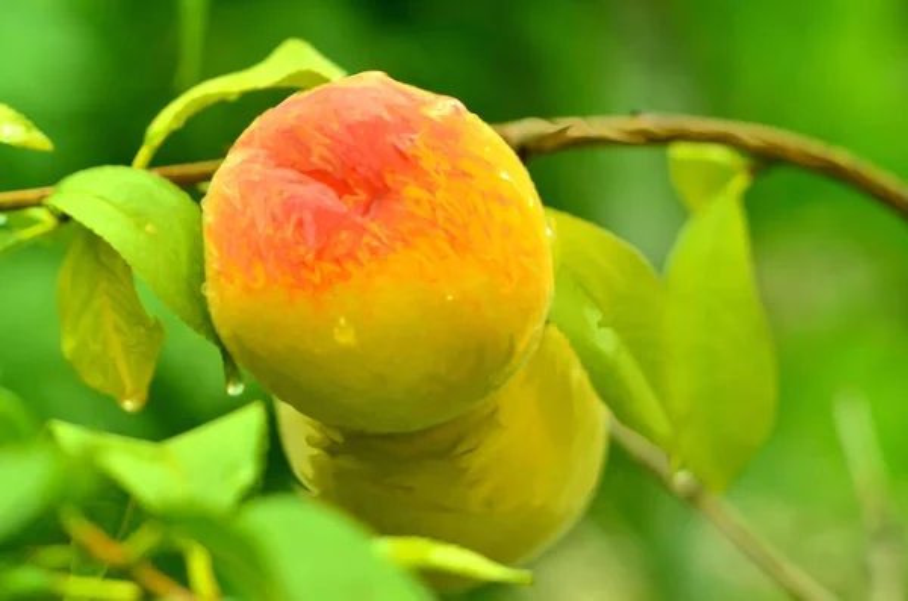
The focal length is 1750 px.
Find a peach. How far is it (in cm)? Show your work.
Location: (376, 255)
Opposite edges: (258, 118), (491, 391)
Size in the image = √((491 − 258)² + (391 − 118)²) = 359 px
Actual size ≈ 6.7 cm
Depth = focal length × actual size ÷ size in the image = 1750 × 6.7 ÷ 359 = 32.7 cm
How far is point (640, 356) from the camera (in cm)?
38.0
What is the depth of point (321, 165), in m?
0.332
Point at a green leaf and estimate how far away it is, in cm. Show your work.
Location: (718, 338)
Opposite edges: (721, 489), (724, 159)
Size in the image = √((724 − 721)² + (489 − 159)²) = 330 px
Actual size ≈ 7.1 cm
Depth = focal length × actual size ÷ size in the image = 1750 × 7.1 ÷ 330 = 37.7 cm
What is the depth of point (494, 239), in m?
0.330
